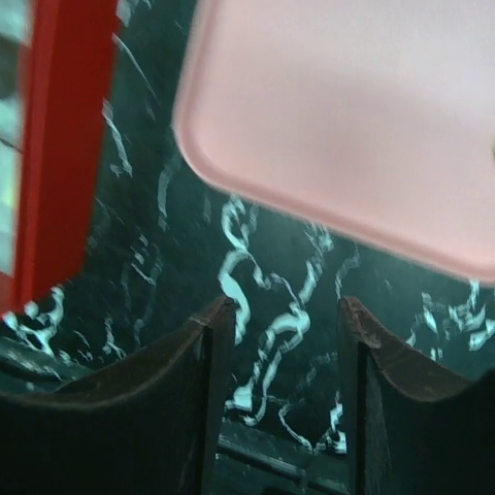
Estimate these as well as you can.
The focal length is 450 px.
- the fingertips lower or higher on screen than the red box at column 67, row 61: lower
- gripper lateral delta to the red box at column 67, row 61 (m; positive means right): -0.11
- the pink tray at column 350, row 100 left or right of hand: right
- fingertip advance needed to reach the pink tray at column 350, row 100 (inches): 5
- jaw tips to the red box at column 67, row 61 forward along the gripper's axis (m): 0.13
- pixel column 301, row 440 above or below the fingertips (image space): below
